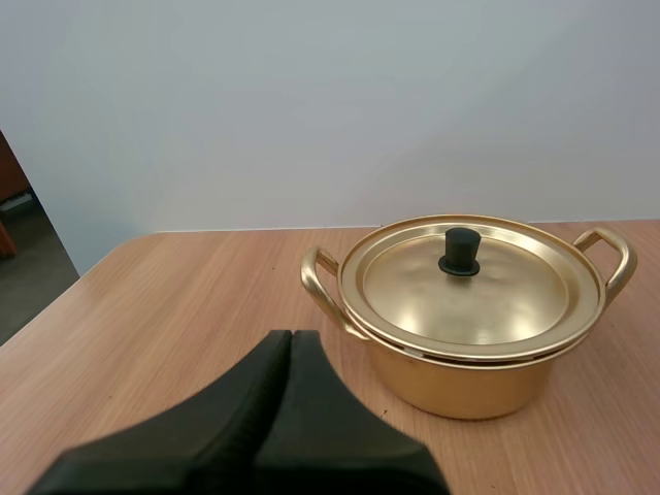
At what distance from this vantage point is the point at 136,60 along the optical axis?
1.400ft

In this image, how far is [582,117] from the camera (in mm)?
415

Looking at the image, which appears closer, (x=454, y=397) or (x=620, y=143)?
(x=454, y=397)

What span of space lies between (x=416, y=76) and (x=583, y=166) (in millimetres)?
212

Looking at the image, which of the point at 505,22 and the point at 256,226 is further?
the point at 256,226

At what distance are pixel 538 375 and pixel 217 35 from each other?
416 mm

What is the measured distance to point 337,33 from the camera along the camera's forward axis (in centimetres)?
39.6

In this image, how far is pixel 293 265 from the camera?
1.446 feet

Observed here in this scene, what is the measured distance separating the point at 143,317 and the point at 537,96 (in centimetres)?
45.1

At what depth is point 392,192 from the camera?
1.569 feet

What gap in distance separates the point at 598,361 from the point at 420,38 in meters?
0.325

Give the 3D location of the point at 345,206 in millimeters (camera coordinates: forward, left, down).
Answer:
(494, -11, -49)

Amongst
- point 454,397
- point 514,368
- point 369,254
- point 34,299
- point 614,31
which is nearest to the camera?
point 514,368

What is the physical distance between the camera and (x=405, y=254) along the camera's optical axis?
30.0cm

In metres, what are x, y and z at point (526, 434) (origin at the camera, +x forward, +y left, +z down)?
(0.242, -0.115, 0.115)

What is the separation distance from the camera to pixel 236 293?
403mm

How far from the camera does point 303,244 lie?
0.479m

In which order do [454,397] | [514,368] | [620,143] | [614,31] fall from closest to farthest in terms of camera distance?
[514,368], [454,397], [614,31], [620,143]

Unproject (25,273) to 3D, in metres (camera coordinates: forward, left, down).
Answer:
(1.520, 1.196, 0.105)

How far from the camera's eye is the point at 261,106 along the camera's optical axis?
44.1 cm

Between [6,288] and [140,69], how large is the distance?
57.24 inches

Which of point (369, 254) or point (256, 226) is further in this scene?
point (256, 226)

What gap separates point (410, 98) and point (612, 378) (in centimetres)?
31.0
